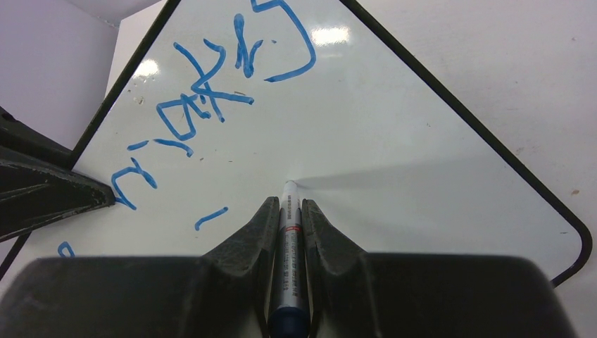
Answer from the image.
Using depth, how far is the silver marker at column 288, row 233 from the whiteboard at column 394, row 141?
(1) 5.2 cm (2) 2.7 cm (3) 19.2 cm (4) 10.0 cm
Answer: 4
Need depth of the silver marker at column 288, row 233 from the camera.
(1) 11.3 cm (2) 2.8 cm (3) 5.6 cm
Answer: 1
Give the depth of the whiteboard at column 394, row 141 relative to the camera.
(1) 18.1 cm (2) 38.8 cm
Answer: 1
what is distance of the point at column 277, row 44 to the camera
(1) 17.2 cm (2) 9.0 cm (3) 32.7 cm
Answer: 1
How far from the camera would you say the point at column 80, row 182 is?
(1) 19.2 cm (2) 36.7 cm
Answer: 1
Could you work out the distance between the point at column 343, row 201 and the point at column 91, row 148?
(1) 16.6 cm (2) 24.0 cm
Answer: 1
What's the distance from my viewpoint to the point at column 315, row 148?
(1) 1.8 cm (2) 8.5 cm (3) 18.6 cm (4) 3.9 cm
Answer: 3
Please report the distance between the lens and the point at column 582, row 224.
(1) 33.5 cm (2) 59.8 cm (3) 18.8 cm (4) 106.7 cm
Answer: 3
